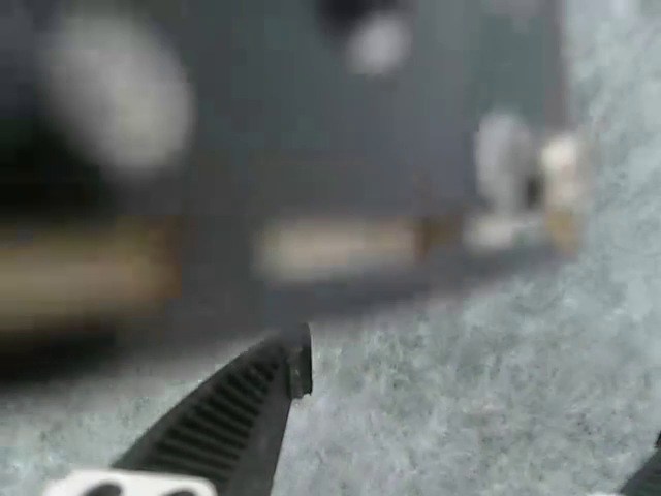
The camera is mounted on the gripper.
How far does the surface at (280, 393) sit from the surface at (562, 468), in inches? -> about 4.3 in
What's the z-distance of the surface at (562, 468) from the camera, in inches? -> about 6.2 in
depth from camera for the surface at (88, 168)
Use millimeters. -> about 118 mm
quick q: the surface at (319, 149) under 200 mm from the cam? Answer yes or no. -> yes
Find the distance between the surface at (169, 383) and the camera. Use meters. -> about 0.136 m
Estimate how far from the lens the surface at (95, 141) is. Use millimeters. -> about 117 mm
